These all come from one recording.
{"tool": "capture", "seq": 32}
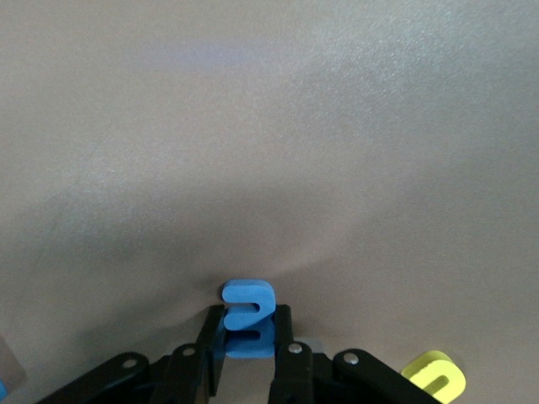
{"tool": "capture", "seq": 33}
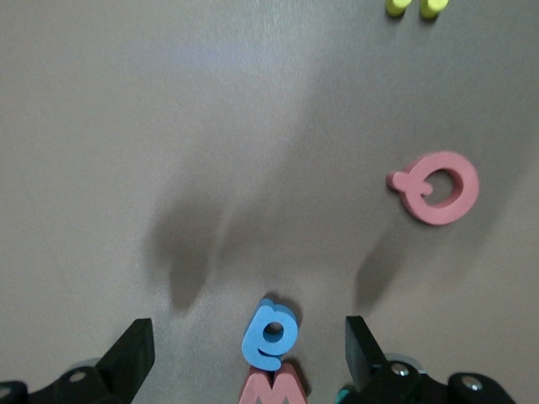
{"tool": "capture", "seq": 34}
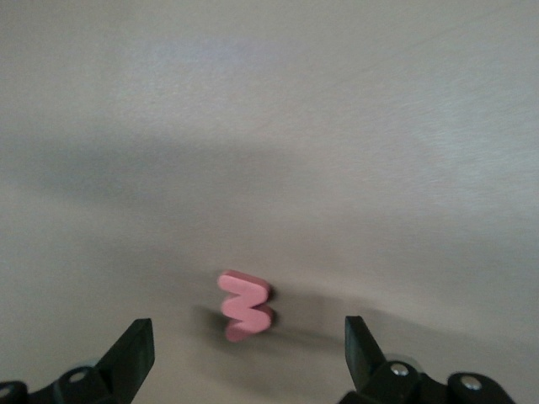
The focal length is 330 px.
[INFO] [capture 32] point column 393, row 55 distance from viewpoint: 13.7 cm
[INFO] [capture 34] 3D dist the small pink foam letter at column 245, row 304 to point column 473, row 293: 10.9 cm
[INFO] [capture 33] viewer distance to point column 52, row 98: 14.7 cm
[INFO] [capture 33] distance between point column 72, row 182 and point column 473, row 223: 19.1 cm
